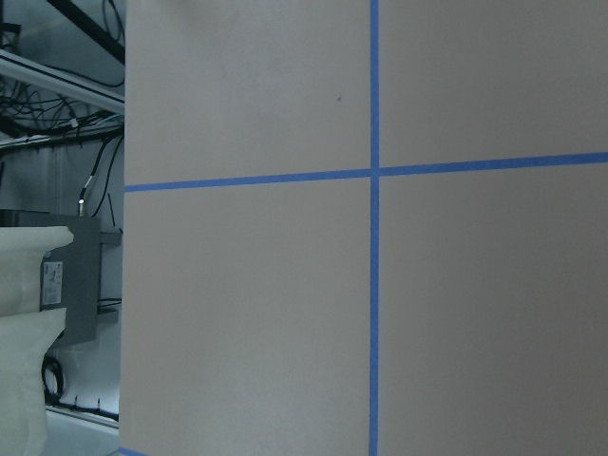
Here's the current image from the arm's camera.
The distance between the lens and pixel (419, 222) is 48.1 centimeters.
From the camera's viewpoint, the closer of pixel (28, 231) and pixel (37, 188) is pixel (28, 231).
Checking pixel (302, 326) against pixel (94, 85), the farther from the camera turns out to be pixel (94, 85).
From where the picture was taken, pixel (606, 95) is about 40.9 centimeters away.
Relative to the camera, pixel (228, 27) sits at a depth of 59.8 centimeters.
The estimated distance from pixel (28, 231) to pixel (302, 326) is 82.2 centimeters.
